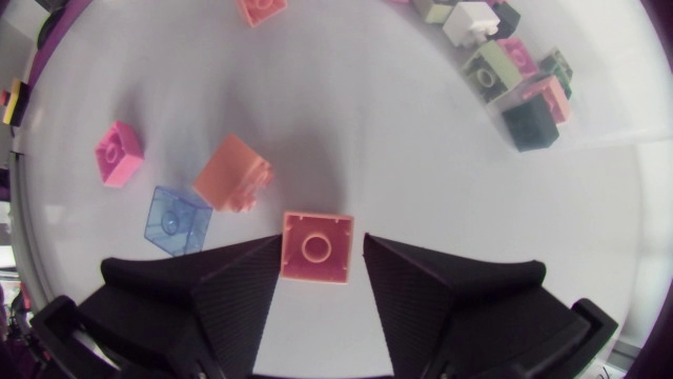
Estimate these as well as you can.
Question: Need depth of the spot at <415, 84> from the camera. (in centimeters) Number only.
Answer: 13.6

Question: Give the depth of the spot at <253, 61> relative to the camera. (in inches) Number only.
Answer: 5.4

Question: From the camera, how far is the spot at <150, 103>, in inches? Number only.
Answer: 5.3

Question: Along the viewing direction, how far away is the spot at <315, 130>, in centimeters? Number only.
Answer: 13.2

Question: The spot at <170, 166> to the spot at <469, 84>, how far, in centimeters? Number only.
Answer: 20.8

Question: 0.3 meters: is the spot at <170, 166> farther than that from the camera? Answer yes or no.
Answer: no

